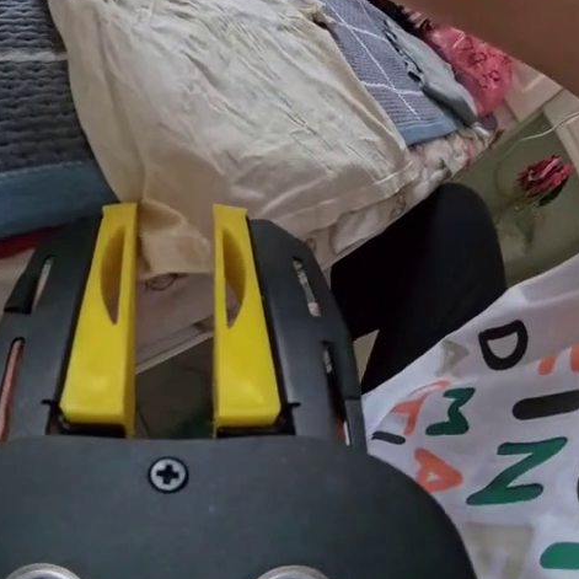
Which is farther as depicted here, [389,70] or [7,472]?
[389,70]

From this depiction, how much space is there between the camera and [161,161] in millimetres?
169

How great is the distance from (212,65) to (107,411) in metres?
0.279

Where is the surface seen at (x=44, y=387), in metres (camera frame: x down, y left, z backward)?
(0.023, 0.048, -0.058)

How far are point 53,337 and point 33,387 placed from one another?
1.3 centimetres

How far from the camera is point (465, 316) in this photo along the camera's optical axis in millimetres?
446

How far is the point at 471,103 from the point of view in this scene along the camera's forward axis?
0.794 meters

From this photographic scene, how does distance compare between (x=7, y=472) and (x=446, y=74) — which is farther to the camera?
(x=446, y=74)

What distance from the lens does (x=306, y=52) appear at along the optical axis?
36.7cm

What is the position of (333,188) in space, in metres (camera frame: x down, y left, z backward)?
(-0.086, -0.041, -0.300)

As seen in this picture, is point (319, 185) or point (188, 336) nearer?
point (188, 336)

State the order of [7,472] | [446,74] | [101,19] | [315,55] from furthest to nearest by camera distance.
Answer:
[446,74]
[315,55]
[101,19]
[7,472]

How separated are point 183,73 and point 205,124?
0.054m

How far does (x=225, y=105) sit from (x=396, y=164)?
0.853ft

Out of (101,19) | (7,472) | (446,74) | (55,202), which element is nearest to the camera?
(7,472)

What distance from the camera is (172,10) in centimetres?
24.1

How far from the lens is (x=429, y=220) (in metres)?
0.525

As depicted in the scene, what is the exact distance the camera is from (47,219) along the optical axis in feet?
0.421

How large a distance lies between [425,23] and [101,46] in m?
1.052

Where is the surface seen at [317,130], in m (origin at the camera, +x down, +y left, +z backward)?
(-0.145, -0.033, -0.306)

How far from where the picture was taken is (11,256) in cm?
12.0

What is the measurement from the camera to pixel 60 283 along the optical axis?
0.247 feet

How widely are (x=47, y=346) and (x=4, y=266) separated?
9.1 cm
